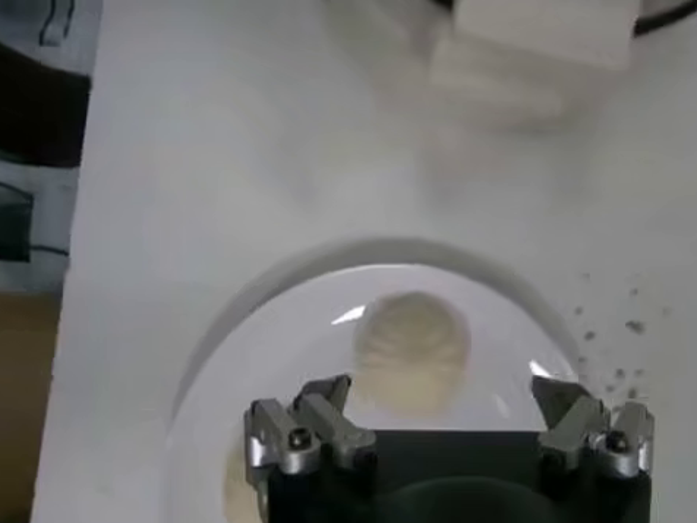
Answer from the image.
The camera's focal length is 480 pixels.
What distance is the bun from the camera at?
34.5 cm
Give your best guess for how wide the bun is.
8.0 cm
